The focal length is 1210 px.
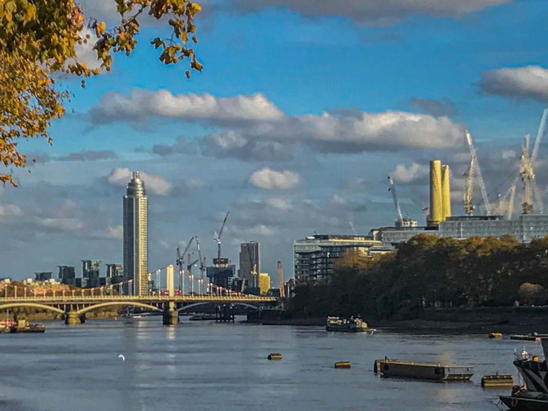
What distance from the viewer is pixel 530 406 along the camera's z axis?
7363 cm

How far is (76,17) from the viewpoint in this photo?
20.8m

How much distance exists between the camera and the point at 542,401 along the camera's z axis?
73.1 metres

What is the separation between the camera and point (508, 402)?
248ft

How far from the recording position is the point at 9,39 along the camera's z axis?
12.1 m

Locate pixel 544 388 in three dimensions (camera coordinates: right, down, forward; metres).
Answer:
(16.42, 11.11, 74.62)

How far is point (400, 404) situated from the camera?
77857 millimetres

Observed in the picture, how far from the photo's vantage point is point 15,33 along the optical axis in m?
12.2

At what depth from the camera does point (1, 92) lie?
1071 inches

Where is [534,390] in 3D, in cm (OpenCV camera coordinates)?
(1616, 1147, 7613)

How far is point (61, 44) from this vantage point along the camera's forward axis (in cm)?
1452
